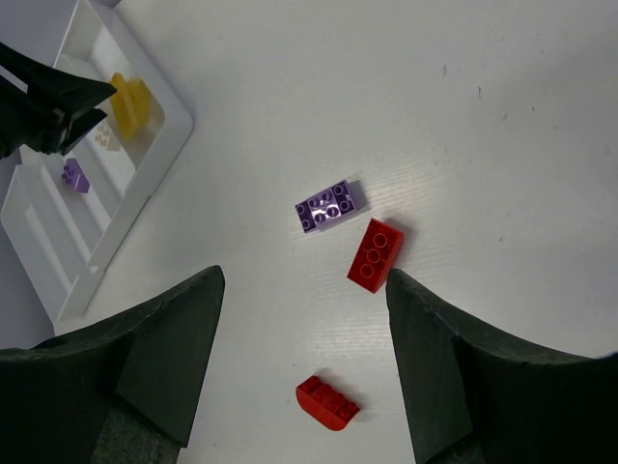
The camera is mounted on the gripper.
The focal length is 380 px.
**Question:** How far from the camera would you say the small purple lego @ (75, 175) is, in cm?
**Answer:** about 61.0 cm

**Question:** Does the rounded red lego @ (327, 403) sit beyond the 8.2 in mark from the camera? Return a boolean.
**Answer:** true

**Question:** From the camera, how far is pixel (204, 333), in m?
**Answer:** about 0.127 m

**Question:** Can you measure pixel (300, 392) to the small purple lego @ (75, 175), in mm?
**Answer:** about 504 mm

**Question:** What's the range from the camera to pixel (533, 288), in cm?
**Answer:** about 30.2 cm

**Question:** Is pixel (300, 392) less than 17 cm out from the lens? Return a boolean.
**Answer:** false

